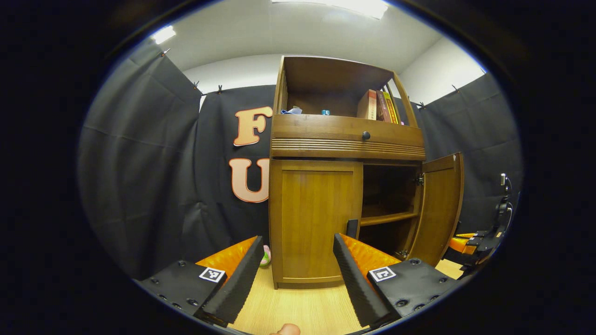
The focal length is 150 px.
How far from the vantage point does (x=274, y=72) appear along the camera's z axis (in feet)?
3.835

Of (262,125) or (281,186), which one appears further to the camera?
(262,125)

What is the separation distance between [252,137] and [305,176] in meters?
0.665

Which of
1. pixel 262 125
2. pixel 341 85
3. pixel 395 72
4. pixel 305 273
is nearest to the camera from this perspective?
pixel 305 273

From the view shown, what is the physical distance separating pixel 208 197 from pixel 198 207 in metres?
0.109

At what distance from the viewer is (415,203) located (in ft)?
1.469

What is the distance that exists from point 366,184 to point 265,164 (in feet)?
2.019

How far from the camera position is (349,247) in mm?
113

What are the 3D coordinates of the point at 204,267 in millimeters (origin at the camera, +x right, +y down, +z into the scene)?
(-64, 77, 67)

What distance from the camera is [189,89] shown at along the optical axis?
773mm

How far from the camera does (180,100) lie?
69.3 centimetres

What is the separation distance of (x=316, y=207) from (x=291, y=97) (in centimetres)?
79.1

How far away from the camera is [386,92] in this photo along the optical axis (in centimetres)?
62.3

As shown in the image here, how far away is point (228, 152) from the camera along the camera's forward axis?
3.069ft

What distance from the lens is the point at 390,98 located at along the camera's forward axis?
2.012ft

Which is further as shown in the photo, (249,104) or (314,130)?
(249,104)

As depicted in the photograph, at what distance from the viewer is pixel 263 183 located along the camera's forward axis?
0.906 m

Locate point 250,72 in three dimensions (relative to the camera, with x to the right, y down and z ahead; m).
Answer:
(-0.481, -1.139, 1.168)

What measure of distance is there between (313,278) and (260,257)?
44.3 centimetres

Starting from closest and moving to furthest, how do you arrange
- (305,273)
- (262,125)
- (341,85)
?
(305,273)
(341,85)
(262,125)

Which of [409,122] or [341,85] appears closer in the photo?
[409,122]

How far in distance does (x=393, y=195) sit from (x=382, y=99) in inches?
22.31

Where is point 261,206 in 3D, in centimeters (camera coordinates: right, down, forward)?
(-22.8, 26.6, 90.9)
